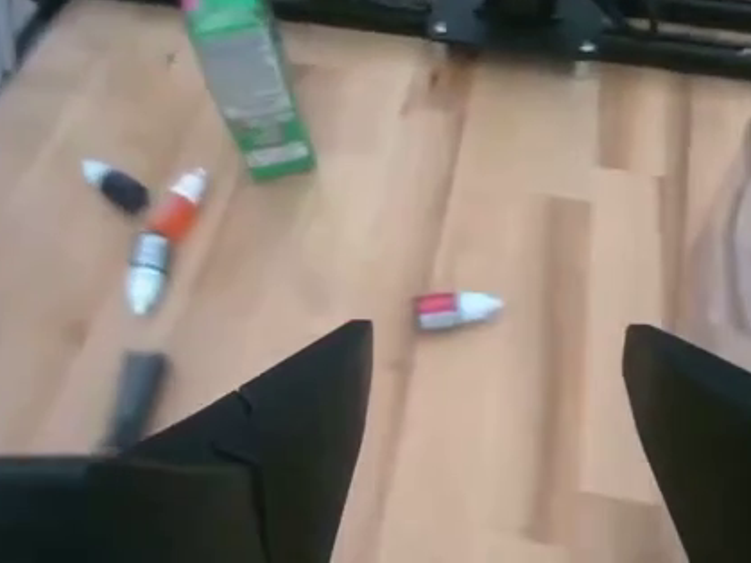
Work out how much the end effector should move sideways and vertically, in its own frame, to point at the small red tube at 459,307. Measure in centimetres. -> left by 0.9 centimetres, down by 8.9 centimetres
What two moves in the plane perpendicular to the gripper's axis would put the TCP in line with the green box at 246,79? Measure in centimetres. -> left by 12.2 centimetres, up by 2.9 centimetres
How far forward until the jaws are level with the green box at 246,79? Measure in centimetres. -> 22.1 centimetres
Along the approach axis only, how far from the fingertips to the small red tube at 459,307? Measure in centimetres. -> 19.1 centimetres
